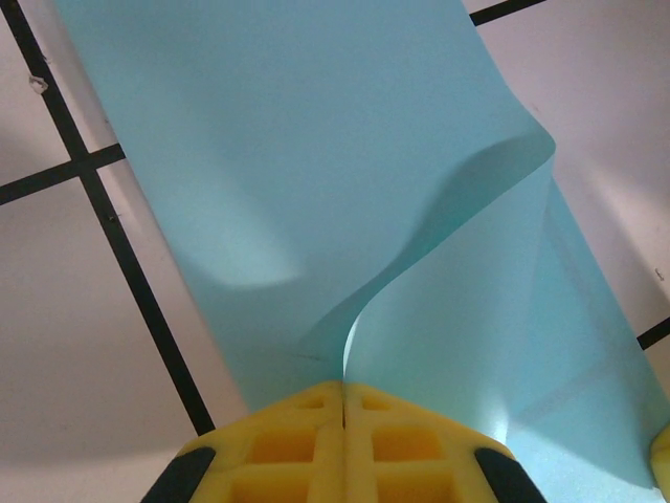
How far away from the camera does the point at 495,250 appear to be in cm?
10.5

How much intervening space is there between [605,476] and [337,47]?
13.0 centimetres

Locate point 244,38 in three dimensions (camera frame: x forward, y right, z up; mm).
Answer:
(103, -22, 54)

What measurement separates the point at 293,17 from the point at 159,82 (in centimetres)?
3.8

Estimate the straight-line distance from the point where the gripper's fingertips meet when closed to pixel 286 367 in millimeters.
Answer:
15

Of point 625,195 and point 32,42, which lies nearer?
point 32,42

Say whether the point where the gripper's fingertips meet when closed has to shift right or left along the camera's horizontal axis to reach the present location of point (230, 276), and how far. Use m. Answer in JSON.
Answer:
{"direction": "left", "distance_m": 0.025}

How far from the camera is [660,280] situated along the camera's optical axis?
0.115 metres

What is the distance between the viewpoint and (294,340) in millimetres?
96

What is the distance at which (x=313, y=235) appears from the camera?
0.100 metres

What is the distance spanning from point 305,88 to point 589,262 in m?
0.089

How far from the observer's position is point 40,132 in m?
0.092

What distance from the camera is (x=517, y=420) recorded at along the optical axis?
0.339 ft

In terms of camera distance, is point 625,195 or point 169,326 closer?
point 169,326

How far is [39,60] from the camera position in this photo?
0.094m

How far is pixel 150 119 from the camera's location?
9.6 centimetres

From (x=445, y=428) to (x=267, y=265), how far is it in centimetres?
5.1

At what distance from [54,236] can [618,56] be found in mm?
159

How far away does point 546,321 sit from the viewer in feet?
0.354

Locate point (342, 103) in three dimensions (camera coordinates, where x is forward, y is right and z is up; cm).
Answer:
(10.5, 0.2, 3.8)

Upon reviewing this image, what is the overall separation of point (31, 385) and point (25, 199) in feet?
0.130

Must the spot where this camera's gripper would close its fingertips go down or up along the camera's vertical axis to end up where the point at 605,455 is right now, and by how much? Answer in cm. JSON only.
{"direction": "down", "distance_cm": 1.8}

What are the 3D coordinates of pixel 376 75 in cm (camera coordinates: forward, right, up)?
(10.8, 1.1, 4.6)

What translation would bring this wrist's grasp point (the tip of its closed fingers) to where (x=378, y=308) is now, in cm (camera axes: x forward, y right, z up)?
(0.5, 0.9, 2.1)
